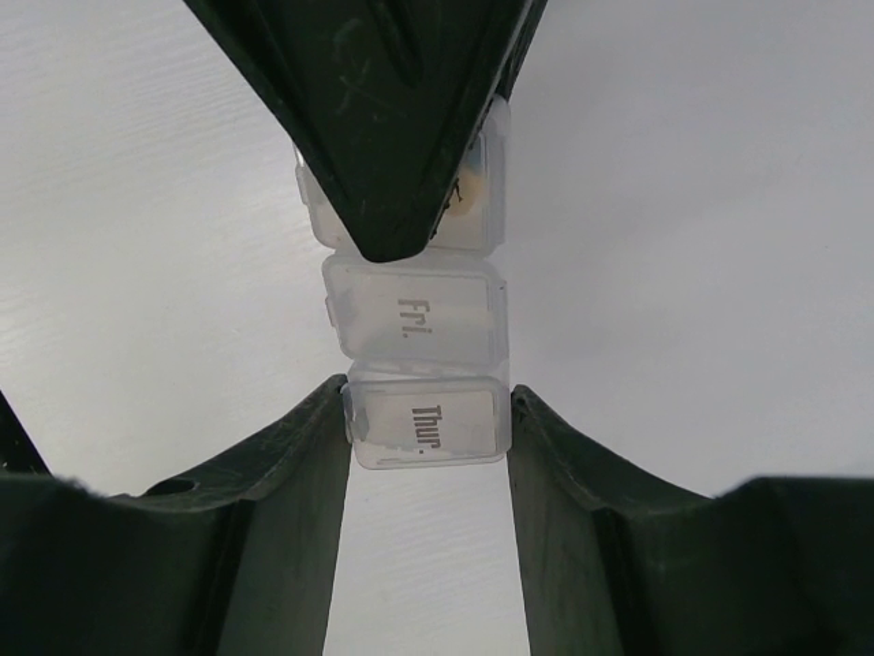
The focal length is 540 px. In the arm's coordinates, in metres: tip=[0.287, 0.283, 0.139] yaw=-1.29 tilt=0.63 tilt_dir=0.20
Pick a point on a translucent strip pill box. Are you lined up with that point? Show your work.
Translucent strip pill box: pixel (417, 315)
Spot straight below the gripper: (428, 391)
Error right in the picture ≈ -0.003 m
Error up in the picture ≈ 0.028 m
Picture right, in the arm's axes = (cos(yaw), sin(yaw)) = (cos(-1.29), sin(-1.29)) = (0.277, -0.961)
Picture up, in the arm's axes = (-sin(yaw), cos(yaw)) = (0.961, 0.277)
Move = error right * picture right + error up * picture up = -0.003 * (0.277, -0.961) + 0.028 * (0.961, 0.277) = (0.026, 0.011) m
Goal = tip + move = (0.287, 0.283) + (0.026, 0.011) = (0.313, 0.294) m
Length of the move = sqrt(0.026^2 + 0.011^2) = 0.028 m
Lined up (within 0.02 m)? 0.028 >= 0.02, so no
